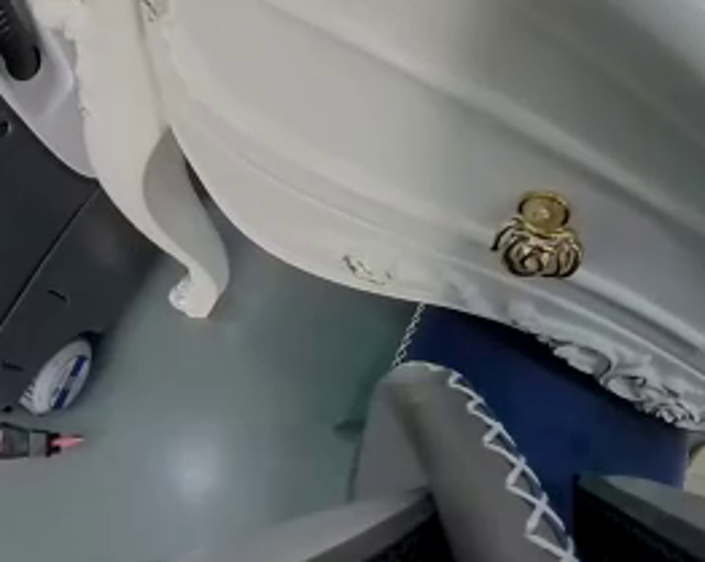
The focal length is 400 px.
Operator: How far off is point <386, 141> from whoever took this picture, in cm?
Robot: 13.2 cm
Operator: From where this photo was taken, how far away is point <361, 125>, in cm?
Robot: 13.1 cm
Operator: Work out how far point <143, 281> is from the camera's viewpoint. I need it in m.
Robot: 0.746 m
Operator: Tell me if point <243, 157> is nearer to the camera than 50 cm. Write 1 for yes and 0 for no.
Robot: 1
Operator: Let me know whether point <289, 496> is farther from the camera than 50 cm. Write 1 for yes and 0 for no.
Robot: 1
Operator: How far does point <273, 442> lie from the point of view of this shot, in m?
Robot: 0.731 m
